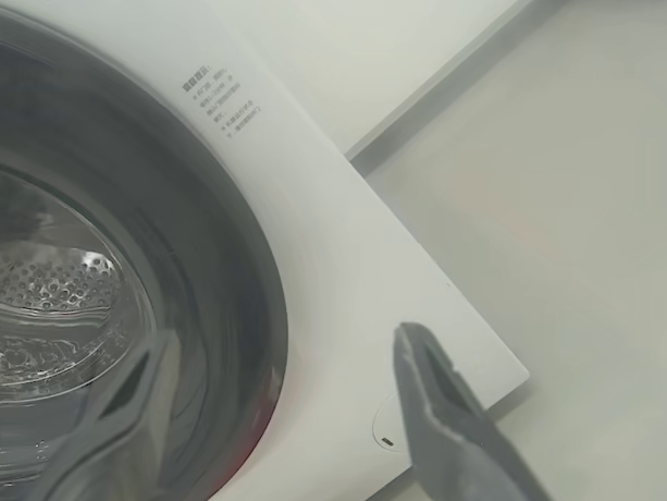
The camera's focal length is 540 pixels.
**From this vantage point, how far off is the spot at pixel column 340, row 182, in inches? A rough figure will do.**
15 in

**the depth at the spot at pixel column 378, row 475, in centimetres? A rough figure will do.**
53 cm

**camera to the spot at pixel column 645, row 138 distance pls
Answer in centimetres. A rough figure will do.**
62 cm

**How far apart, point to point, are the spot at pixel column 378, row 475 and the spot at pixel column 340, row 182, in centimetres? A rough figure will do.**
32 cm

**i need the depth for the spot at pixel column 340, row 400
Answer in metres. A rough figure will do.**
0.47 m

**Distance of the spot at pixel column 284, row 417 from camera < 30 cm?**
no

